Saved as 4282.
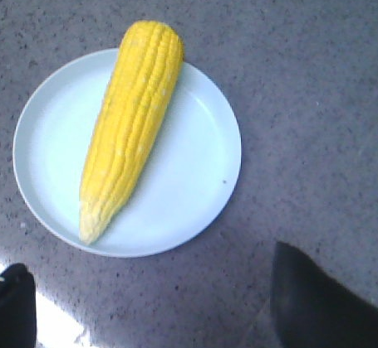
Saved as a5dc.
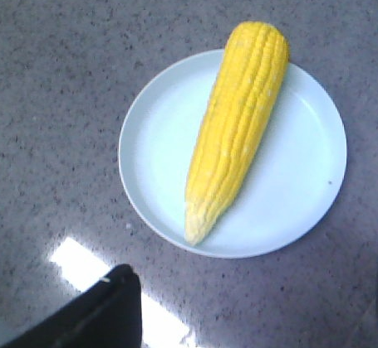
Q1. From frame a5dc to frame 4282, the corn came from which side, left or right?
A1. right

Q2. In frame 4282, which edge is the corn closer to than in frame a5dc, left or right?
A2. left

